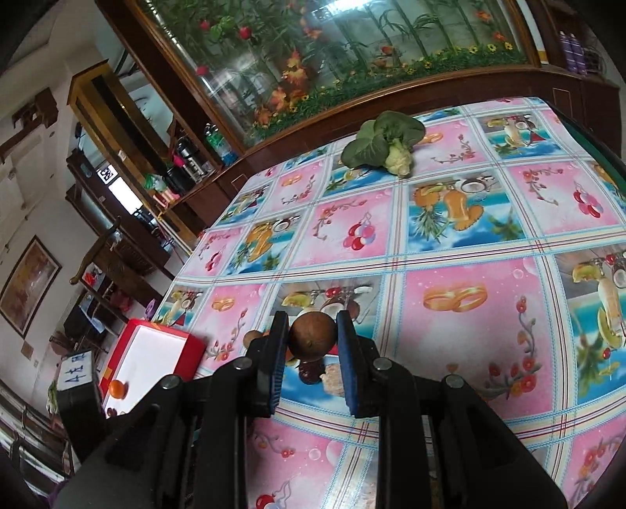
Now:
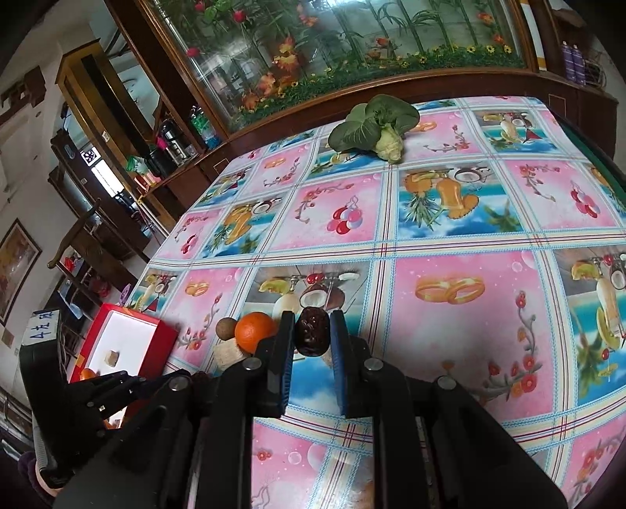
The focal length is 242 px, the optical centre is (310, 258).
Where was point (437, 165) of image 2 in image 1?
[444, 177]
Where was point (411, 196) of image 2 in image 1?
[420, 210]
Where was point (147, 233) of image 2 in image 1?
[167, 248]
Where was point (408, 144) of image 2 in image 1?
[417, 157]
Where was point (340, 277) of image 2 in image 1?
[356, 290]
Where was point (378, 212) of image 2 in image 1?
[389, 227]
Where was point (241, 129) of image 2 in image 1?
[257, 144]
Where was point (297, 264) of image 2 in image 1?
[316, 279]
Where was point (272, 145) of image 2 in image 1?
[287, 163]
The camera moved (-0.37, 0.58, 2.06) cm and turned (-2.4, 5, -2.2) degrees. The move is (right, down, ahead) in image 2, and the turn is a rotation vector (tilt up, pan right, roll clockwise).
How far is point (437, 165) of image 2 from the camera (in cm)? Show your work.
Match in image 1: (444, 177)
Lens distortion: too large to triangulate
Depth by eye ≈ 25.5 cm
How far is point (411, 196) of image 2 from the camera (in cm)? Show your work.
Match in image 1: (420, 210)
Lens distortion: too large to triangulate
Depth by eye ≈ 23.6 cm
